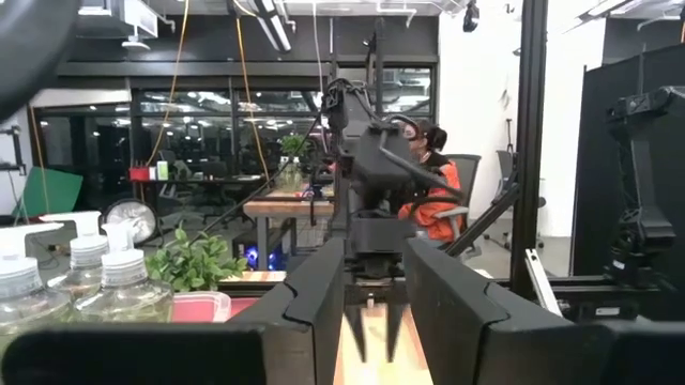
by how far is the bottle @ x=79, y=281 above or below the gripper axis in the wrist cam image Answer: Down 9.9 cm
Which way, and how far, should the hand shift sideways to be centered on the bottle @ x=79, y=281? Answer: Left 21.7 cm
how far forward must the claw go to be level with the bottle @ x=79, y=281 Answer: About 13.1 cm
